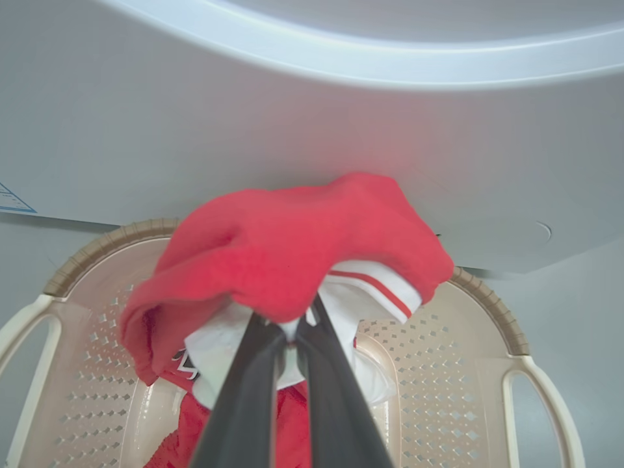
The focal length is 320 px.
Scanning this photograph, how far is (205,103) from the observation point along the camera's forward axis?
15.7cm

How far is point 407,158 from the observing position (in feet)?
0.632

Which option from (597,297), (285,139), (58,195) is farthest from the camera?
(597,297)

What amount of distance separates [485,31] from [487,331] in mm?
170

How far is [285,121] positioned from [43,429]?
211mm

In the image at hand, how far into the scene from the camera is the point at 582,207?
23.6cm

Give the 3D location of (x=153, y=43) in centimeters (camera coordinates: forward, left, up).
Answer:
(12.9, 6.5, 7.9)

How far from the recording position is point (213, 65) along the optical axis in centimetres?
13.8

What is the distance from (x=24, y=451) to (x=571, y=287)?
1.810 ft

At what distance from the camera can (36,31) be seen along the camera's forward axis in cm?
12.1

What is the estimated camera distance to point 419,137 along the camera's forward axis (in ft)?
0.580

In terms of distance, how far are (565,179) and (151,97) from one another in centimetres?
24.4

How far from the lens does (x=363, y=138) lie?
178 millimetres

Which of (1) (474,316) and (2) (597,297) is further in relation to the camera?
(2) (597,297)

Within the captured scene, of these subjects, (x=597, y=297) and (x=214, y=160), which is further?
(x=597, y=297)

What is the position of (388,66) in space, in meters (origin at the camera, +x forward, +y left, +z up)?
(0.145, -0.033, 0.073)

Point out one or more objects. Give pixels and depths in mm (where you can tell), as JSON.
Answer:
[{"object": "clothes", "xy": [273, 247]}, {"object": "basket", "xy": [84, 260], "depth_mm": 162}]

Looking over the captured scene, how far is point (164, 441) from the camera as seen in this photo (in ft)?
0.719
